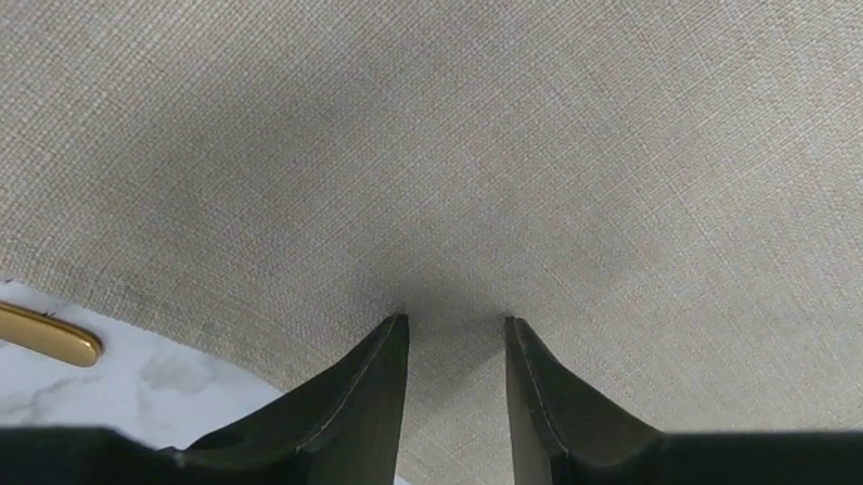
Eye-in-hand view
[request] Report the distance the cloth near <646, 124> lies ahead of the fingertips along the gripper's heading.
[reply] 2.4 centimeters
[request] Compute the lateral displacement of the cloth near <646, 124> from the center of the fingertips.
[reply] right by 4.3 centimeters
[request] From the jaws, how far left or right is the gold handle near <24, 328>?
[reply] left by 10.6 centimeters
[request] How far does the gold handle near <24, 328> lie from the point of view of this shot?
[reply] 14.2 centimeters
